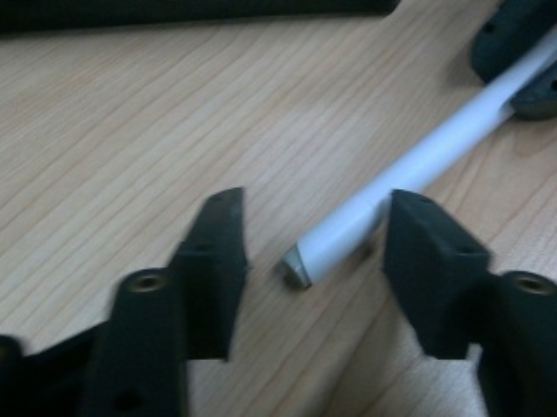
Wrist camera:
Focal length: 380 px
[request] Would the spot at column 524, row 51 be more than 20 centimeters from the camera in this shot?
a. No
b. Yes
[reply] a. No
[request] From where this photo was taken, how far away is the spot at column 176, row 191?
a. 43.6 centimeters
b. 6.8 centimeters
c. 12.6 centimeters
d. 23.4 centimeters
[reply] c. 12.6 centimeters
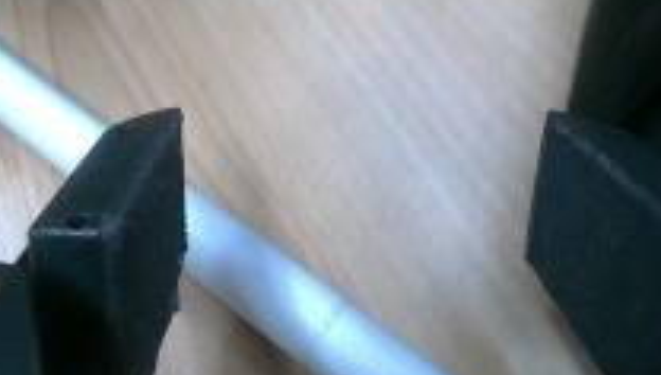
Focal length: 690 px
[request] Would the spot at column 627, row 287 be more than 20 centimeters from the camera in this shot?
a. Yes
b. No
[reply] b. No
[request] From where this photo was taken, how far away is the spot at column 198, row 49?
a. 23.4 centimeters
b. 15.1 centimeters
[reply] b. 15.1 centimeters
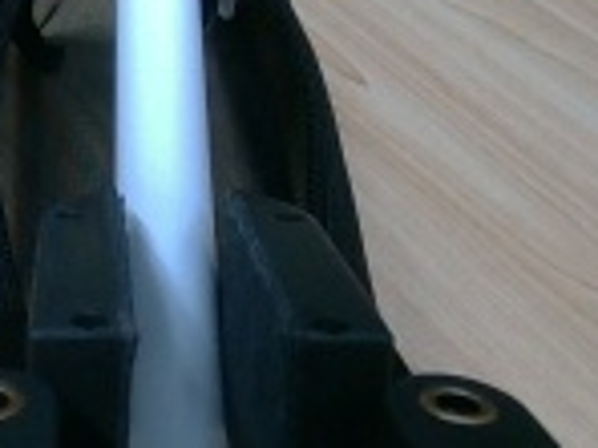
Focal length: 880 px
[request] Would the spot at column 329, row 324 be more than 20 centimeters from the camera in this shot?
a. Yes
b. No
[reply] b. No
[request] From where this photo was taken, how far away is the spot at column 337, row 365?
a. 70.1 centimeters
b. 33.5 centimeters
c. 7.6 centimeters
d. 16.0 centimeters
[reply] c. 7.6 centimeters
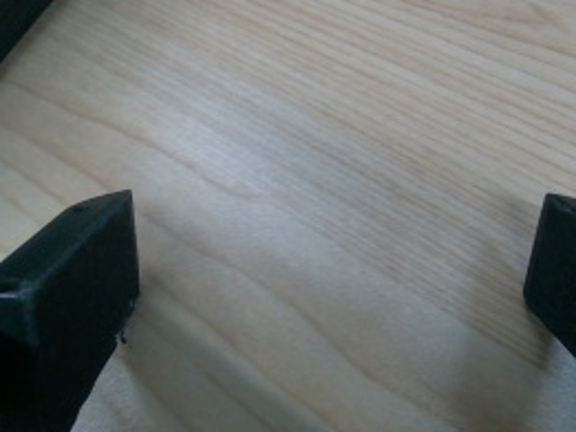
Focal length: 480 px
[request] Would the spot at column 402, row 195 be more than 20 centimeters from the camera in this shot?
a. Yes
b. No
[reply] b. No
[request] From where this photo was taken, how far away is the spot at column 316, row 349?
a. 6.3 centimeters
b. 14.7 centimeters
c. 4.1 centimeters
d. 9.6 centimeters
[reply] d. 9.6 centimeters
